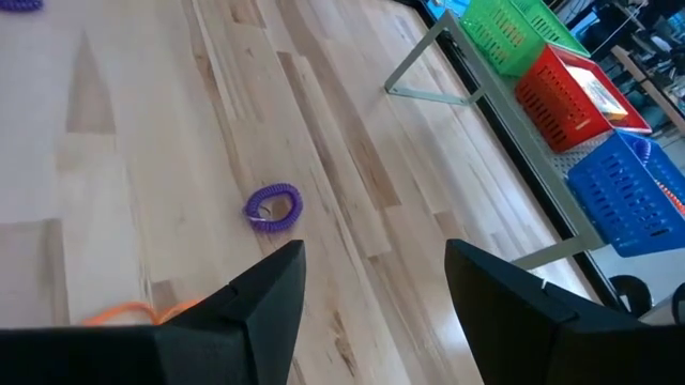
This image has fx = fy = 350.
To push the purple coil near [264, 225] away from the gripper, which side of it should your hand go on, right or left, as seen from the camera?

right

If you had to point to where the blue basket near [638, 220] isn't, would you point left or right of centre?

left

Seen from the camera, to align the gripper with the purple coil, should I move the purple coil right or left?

right

